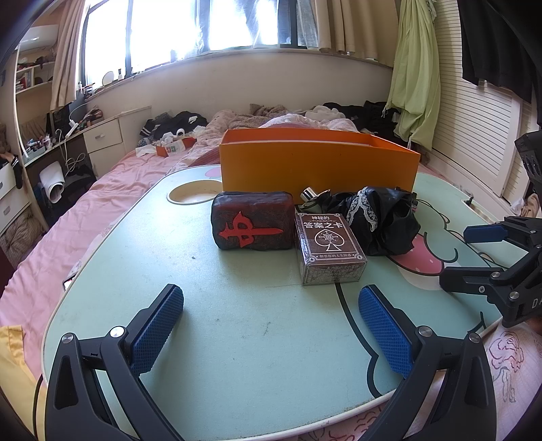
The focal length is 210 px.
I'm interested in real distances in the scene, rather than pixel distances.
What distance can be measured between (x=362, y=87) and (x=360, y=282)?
153.2 cm

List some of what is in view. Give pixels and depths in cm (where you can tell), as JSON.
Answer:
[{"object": "mint lap table", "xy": [210, 305], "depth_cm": 11.6}, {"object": "red sign", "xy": [252, 221], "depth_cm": 14.4}, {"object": "pink bed", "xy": [68, 217]}, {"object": "orange box", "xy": [315, 163], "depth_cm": 18.9}, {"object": "brown card deck", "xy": [329, 249], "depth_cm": 12.4}]

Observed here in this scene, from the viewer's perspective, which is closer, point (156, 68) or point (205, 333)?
point (205, 333)

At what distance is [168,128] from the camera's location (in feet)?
3.84

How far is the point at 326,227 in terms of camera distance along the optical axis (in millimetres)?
141

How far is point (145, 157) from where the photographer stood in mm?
1011

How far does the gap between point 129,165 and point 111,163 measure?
35.3cm

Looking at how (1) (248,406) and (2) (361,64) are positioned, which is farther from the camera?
(2) (361,64)

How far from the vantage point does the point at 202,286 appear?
129mm

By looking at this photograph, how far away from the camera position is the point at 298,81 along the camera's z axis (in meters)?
1.13

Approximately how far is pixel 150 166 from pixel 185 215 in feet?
2.84

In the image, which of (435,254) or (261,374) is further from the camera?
(435,254)

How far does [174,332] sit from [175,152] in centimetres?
111.5

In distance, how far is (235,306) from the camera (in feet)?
0.38

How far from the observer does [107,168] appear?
1.09 m

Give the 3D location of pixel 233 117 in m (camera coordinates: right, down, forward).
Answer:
(-0.224, -0.706, 1.182)

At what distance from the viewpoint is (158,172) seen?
785 millimetres

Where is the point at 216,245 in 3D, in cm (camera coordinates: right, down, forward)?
(-4.2, 1.4, 16.3)
